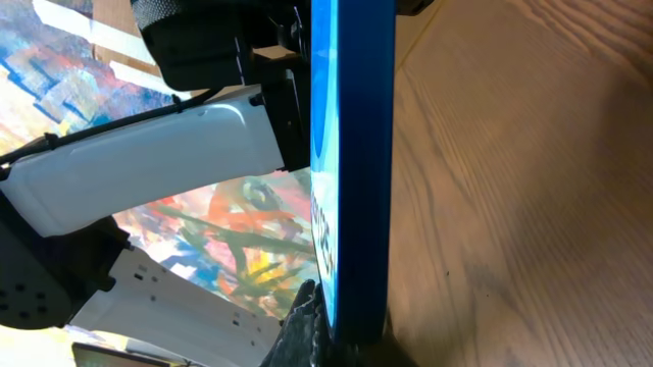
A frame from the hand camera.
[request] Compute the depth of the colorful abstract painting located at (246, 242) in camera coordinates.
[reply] 1.19 m or so.
